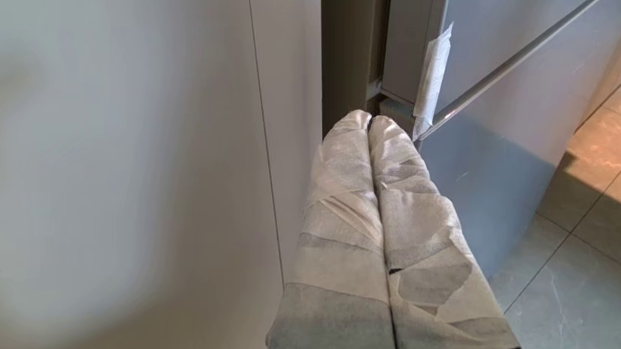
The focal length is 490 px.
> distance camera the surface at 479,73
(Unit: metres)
0.463 metres.
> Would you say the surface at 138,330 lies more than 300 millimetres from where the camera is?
Yes.
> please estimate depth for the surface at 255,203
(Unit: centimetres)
44.9 centimetres.
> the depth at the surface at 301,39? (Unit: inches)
14.6 inches.
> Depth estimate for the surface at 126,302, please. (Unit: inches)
15.5 inches.
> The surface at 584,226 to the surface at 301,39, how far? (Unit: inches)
49.2 inches.
